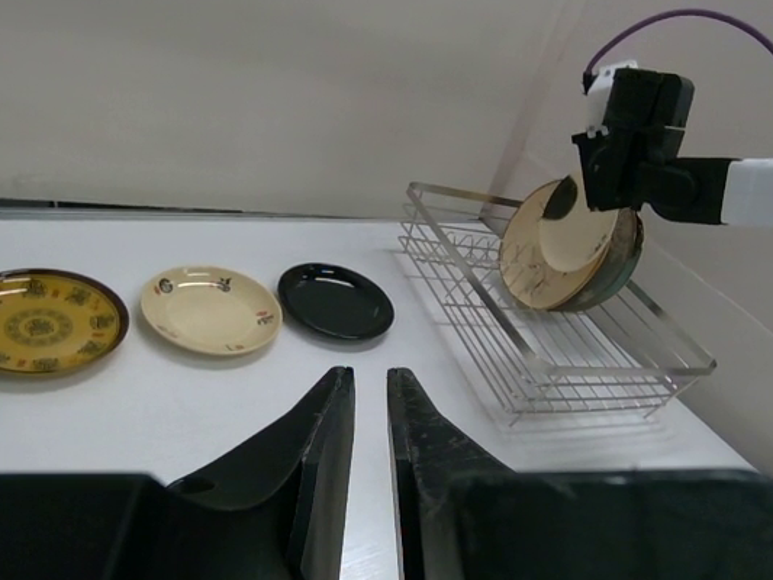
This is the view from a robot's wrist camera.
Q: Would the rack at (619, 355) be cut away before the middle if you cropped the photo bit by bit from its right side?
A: yes
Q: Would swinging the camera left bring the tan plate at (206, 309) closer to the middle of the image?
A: yes
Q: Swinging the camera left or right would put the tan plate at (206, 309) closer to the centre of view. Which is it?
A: left
